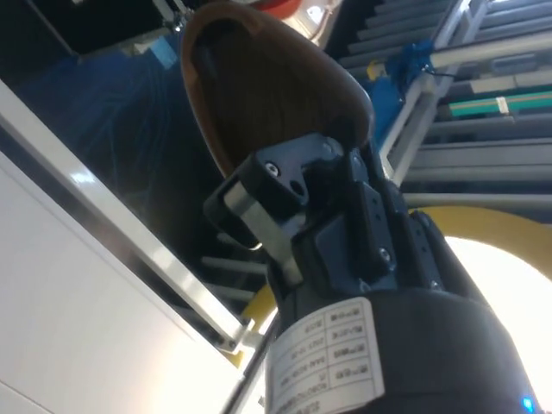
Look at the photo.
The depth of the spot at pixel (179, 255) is 3.20 meters.
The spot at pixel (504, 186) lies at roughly 2.51 meters from the camera.
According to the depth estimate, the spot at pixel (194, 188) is 3.22 meters from the camera.
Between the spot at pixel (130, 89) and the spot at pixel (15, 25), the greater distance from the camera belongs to the spot at pixel (130, 89).
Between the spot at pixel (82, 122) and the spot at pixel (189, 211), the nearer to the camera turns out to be the spot at pixel (82, 122).
